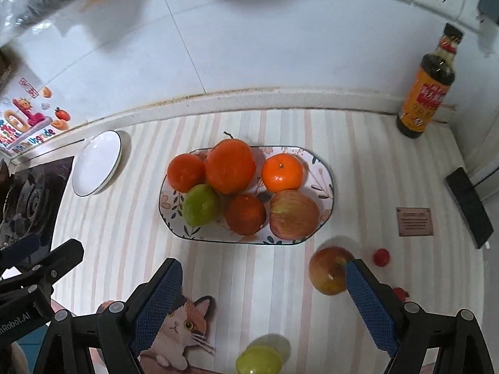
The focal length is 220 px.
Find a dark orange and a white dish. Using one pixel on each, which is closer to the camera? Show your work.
Dark orange: at (283, 171), depth: about 30.2 cm
White dish: at (98, 161), depth: about 42.9 cm
Depths: 30.2 < 42.9
Closer to the camera: dark orange
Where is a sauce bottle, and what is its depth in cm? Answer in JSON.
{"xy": [435, 76], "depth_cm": 22.0}
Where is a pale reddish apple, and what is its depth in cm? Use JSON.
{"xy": [327, 264], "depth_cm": 25.1}
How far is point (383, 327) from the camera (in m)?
0.07
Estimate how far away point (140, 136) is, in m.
0.44
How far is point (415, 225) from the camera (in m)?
0.30
